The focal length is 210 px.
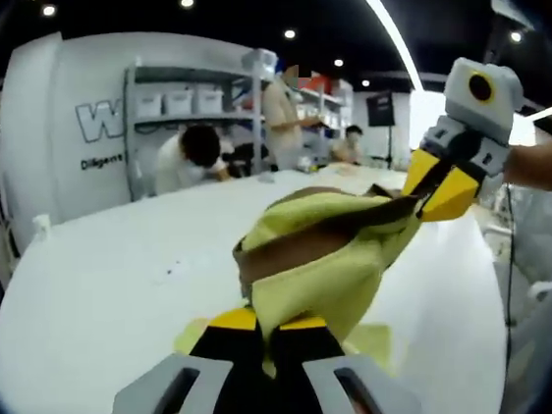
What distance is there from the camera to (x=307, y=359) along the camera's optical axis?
61mm

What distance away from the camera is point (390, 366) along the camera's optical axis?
0.096m

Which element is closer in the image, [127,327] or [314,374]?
[314,374]

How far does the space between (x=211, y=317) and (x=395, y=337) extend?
14.0 centimetres

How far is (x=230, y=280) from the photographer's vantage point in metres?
0.163

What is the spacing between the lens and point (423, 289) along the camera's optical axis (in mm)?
150

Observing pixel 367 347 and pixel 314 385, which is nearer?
pixel 314 385

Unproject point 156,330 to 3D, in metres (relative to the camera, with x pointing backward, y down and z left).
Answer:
(-0.114, 0.089, 0.086)

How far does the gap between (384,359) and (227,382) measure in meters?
0.117

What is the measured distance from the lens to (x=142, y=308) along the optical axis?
126 mm

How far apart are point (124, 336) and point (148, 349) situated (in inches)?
0.99

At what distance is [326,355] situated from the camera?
2.44 inches

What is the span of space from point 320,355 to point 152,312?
13.2 cm

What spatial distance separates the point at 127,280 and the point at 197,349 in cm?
13.3

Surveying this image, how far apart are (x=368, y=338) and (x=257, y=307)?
9.3cm

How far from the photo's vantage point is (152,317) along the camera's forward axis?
4.80 inches

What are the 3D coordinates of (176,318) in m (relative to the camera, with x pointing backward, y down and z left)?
(-0.126, 0.082, 0.073)

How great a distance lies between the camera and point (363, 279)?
0.087 metres

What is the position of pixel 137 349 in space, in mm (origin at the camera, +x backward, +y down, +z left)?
(-97, 101, 98)

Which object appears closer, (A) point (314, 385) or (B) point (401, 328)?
(A) point (314, 385)

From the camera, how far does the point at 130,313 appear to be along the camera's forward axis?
120 millimetres
